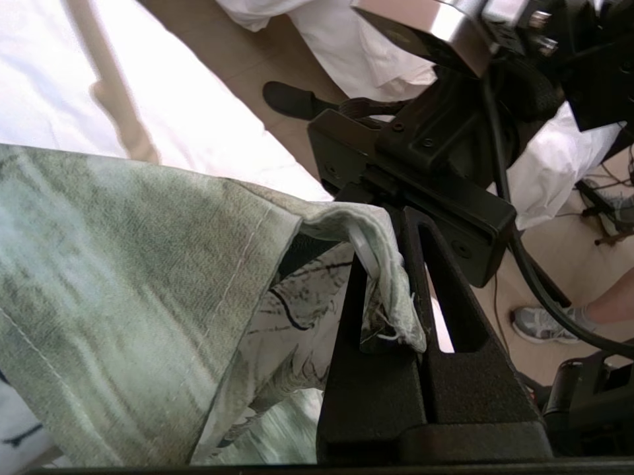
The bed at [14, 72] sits 56.4 centimeters from the camera.
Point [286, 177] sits 62.3 centimeters from the camera.
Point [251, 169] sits 59.2 centimeters from the camera.
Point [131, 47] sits 63.2 centimeters from the camera.
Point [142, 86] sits 60.7 centimeters from the camera.
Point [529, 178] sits 94.0 centimeters from the camera.
